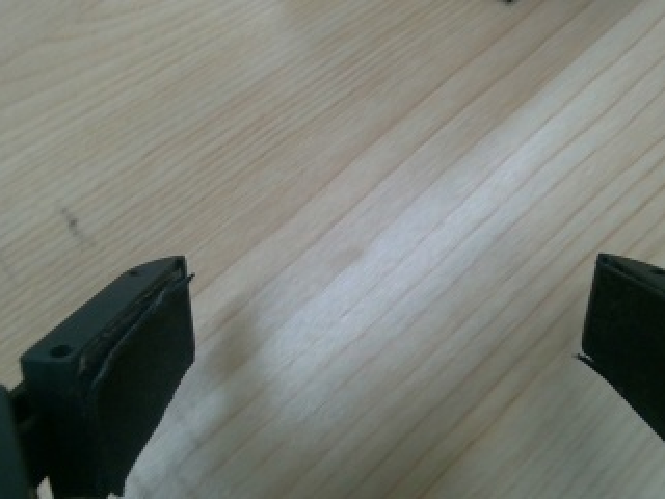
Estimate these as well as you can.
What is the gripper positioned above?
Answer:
A light wooden surface
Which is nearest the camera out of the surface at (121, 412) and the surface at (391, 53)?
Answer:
The surface at (121, 412)
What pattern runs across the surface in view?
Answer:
Wood grain lines
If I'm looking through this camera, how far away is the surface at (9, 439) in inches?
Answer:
Around 2.1 in
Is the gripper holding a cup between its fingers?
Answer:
No, there is nothing between the gripper's fingers.
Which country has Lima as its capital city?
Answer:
Peru
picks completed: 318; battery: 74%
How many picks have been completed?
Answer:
318 picks have been completed.
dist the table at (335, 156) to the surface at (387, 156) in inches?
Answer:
Around 0.6 in
